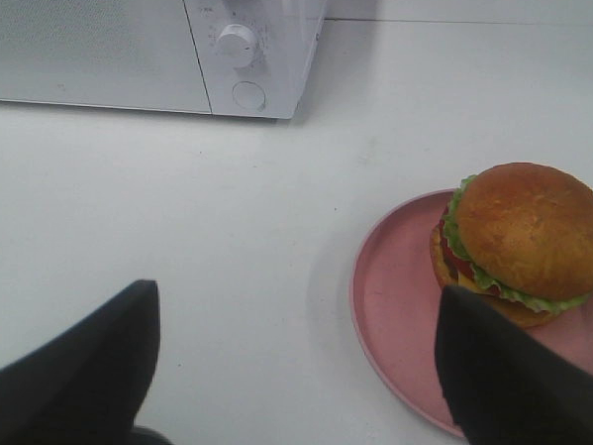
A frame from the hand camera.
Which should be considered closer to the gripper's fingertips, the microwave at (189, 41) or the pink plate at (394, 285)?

pink plate

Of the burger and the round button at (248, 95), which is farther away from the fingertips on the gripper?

round button

